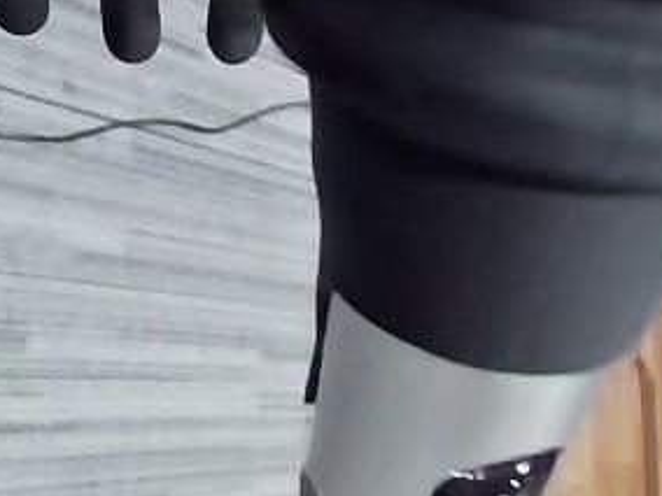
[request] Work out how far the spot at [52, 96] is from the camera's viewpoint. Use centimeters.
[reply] Approximately 68.3 cm
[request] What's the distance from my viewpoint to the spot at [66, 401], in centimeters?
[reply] Approximately 69.9 cm
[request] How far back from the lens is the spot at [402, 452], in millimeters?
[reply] Approximately 93 mm
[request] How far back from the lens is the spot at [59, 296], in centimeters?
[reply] Approximately 69.3 cm
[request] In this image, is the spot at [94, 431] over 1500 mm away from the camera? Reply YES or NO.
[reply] NO
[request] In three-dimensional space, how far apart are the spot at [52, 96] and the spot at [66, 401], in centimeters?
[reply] Approximately 30.5 cm
